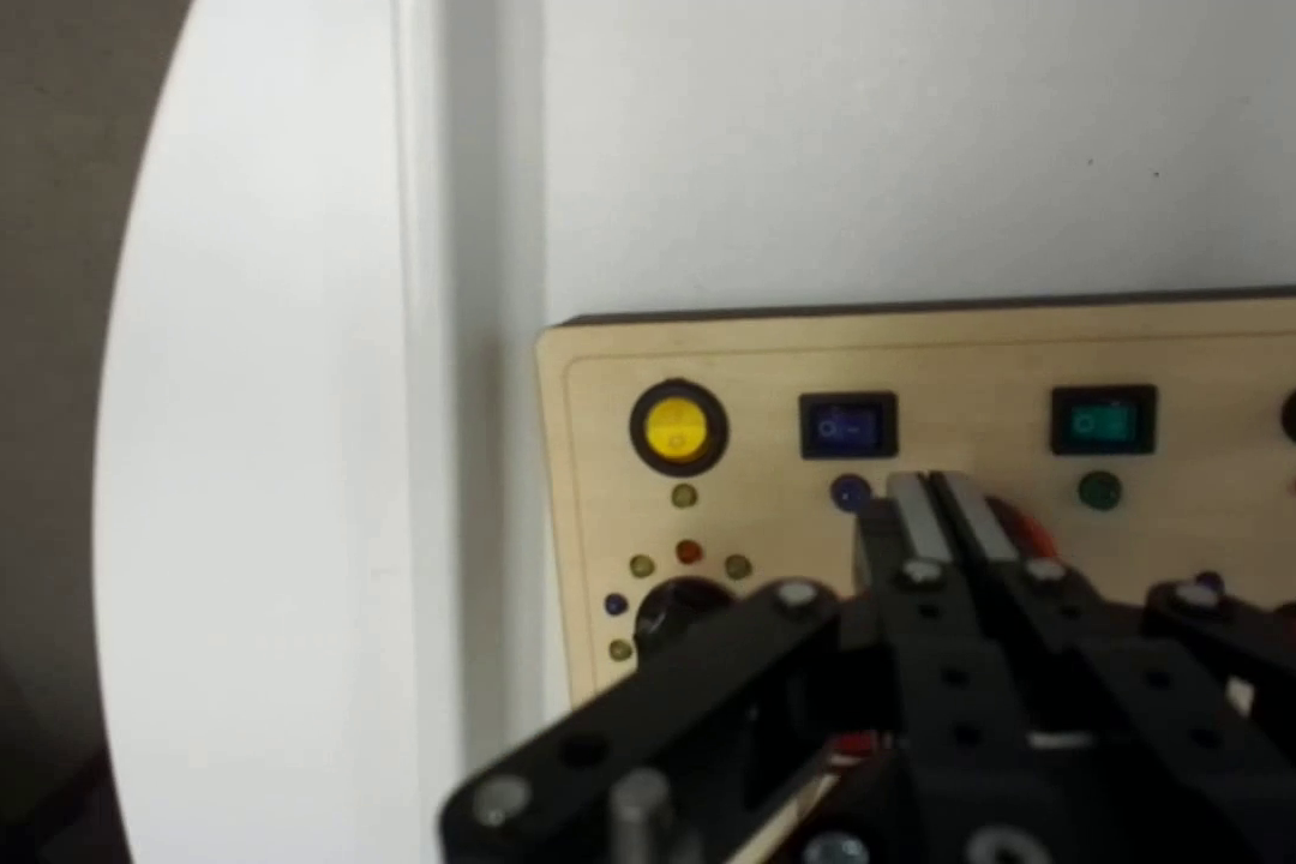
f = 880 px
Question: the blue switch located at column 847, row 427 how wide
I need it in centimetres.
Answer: 1.4 cm

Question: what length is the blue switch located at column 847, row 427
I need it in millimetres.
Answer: 21 mm

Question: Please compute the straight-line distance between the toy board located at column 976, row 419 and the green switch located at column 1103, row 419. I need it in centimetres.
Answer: 2.6 cm

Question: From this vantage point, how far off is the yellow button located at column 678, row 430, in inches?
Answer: 7.7 in

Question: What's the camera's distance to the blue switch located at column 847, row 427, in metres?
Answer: 0.190 m

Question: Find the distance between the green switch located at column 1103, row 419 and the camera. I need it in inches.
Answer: 7.2 in

